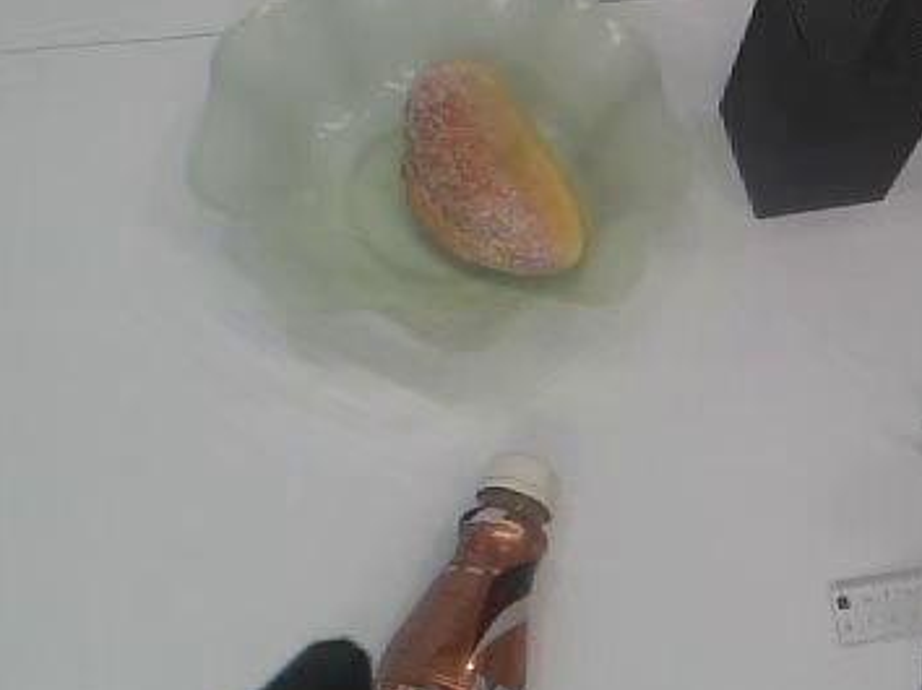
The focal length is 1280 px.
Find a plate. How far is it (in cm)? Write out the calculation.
Pixel: (293, 160)
Opposite edges: (212, 91), (681, 200)
Apparent span = √((681 − 212)² + (200 − 91)²) = 481 px
True span ≈ 21.4 cm
Distance = focal length × true span / apparent span = 1280 × 21.4 / 481 = 56.9 cm
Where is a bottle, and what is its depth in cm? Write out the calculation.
Pixel: (454, 667)
Opposite edges: (392, 643), (521, 683)
Apparent span = √((521 − 392)² + (683 − 643)²) = 135 px
True span ≈ 5.1 cm
Distance = focal length × true span / apparent span = 1280 × 5.1 / 135 = 48.4 cm
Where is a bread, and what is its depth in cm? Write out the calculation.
Pixel: (490, 188)
Opposite edges: (417, 79), (542, 274)
Apparent span = √((542 − 417)² + (274 − 79)²) = 232 px
True span ≈ 10.6 cm
Distance = focal length × true span / apparent span = 1280 × 10.6 / 232 = 58.5 cm
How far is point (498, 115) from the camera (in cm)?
57.1
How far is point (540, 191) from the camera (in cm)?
56.6
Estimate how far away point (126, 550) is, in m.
0.531
